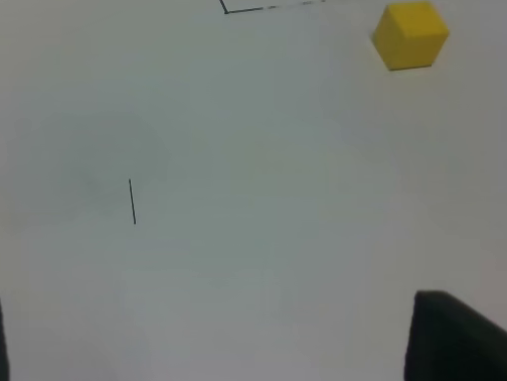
- What's the fingertip-to-target distance if the target is the yellow cube at (409, 36)? Tell me briefly.
- The yellow cube at (409, 36) is 16.2 inches away.
